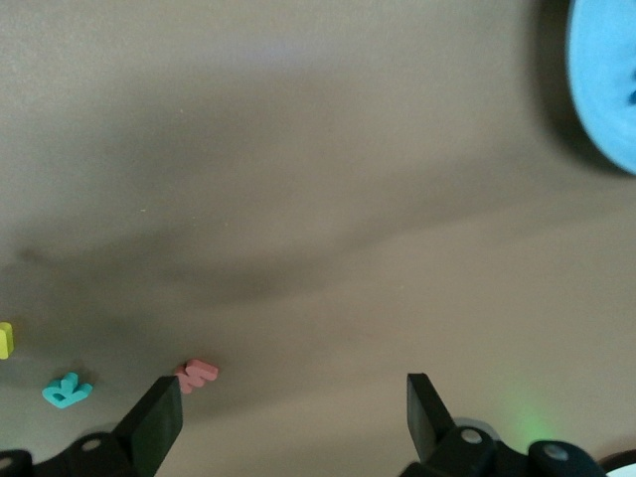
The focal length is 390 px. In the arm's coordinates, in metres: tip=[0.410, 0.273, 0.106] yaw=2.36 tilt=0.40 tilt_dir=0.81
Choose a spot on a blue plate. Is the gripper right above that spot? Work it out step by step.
Blue plate: pixel (601, 25)
Spot straight below the gripper: (300, 245)
Gap right in the image ≈ 0.155 m
Gap up in the image ≈ 0.132 m
Image right, in the arm's axes = (cos(yaw), sin(yaw)) = (cos(2.36), sin(2.36)) = (-0.710, 0.704)
Image up, in the arm's axes = (-sin(yaw), cos(yaw)) = (-0.704, -0.710)
Move = gap right × image right + gap up × image up = 0.155 × (-0.710, 0.704) + 0.132 × (-0.704, -0.710) = (-0.203, 0.015) m
Goal = tip + move = (0.410, 0.273) + (-0.203, 0.015) = (0.207, 0.288) m
Distance to move = √((-0.203)² + 0.015²) = 0.204 m
Lined up (within 0.02 m)? 0.204 ≥ 0.02, so no
